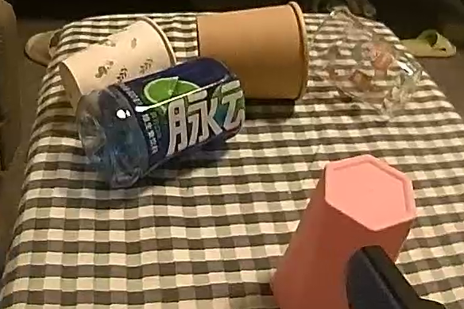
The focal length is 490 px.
Operator: If the arm swaps the places of the brown paper cup seen at (261,44) and the pink hexagonal cup seen at (363,202), which way does the pink hexagonal cup seen at (363,202) travel in the image, right or left?
Robot: Left.
Operator: With the camera held level facing south, which way from centre lies the blue-labelled bottle seen at (138,123), west or east?
Robot: East.
Operator: In a mirrored, selfie-style preview of this shot, which way from the brown paper cup seen at (261,44) is the pink hexagonal cup seen at (363,202): left or right?
Robot: Left.
Operator: With only the camera's flash as light, would the white paper cup seen at (138,48) receive more flash light than the pink hexagonal cup seen at (363,202)?
Robot: No.
Operator: Suppose the arm on whichever side of the frame is closer handles the blue-labelled bottle seen at (138,123). Is that the right-side arm?
Robot: No.
Operator: If the white paper cup seen at (138,48) were shoved to the right across the picture, would it head toward the edge or the middle?
Robot: The middle.
